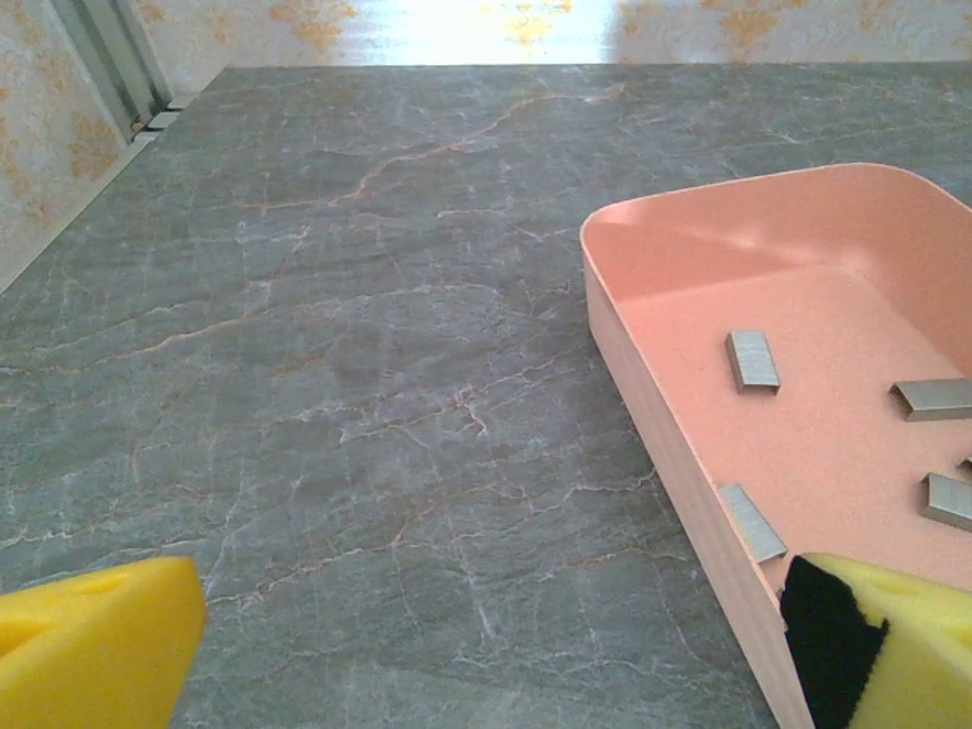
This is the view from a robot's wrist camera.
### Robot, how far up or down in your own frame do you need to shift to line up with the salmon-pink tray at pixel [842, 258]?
0.006 m up.

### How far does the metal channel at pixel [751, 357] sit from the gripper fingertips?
The metal channel at pixel [751, 357] is 0.155 m away.

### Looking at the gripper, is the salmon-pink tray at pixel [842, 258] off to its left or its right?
I'm going with right.

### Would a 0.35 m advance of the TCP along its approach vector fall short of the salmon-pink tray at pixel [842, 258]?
No.

